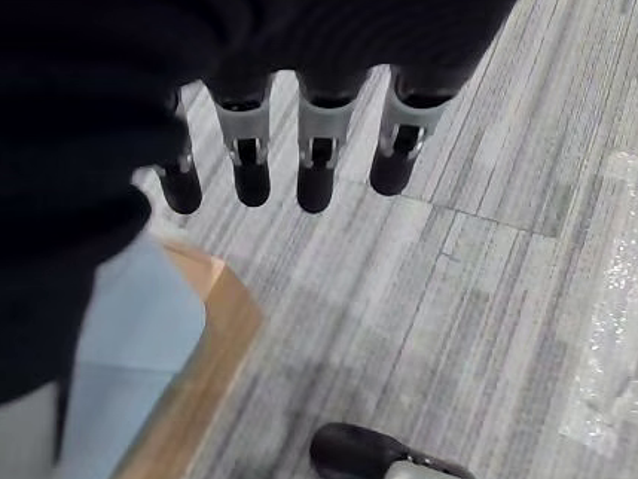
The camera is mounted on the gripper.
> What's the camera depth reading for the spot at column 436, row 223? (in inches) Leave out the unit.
25.5
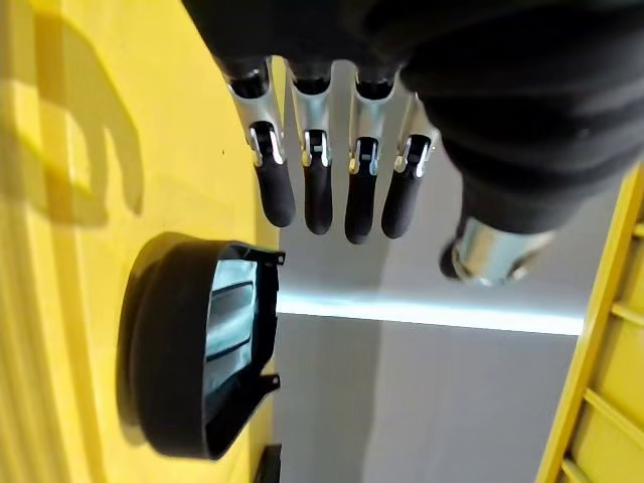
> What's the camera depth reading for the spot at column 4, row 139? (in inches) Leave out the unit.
4.3
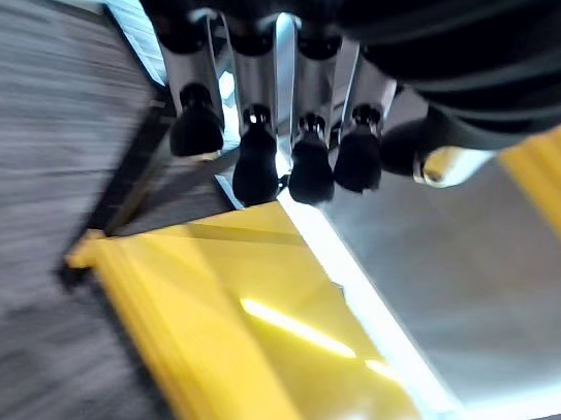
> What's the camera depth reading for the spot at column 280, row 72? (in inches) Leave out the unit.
5.4
